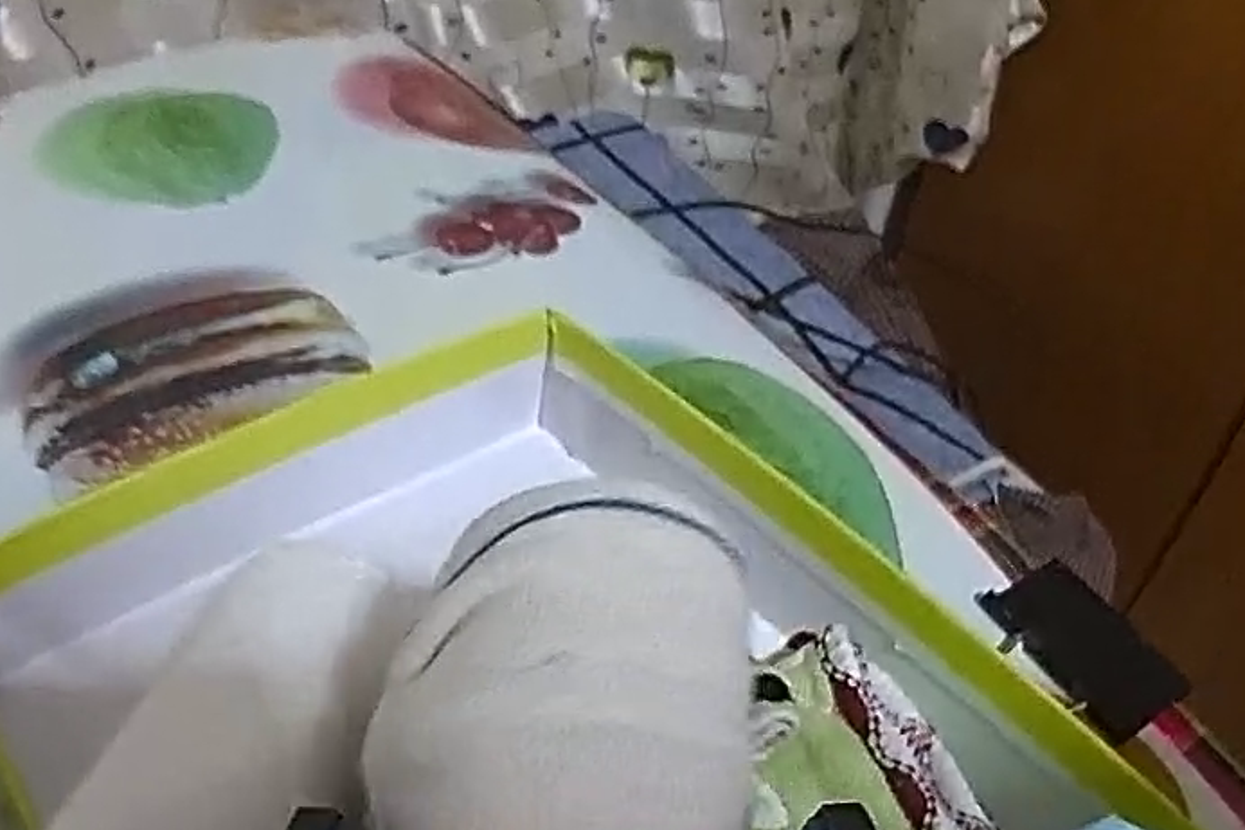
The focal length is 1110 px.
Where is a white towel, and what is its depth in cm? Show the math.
Position in the image: (560, 766)
Edges: (366, 784), (751, 793)
Size in pixels = √((751 − 366)² + (793 − 784)²) = 385 px
Actual size ≈ 4.4 cm
Distance from the camera = focal length × actual size / size in pixels = 1110 × 4.4 / 385 = 12.7 cm
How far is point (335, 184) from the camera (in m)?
0.35
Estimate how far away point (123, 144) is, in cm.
36.1
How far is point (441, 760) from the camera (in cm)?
12.0
